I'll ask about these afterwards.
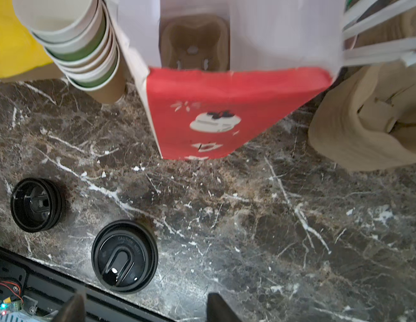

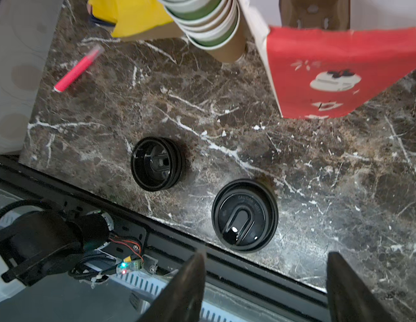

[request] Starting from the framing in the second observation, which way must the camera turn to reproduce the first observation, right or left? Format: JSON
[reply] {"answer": "right"}
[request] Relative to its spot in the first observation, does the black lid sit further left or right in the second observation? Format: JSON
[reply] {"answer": "right"}
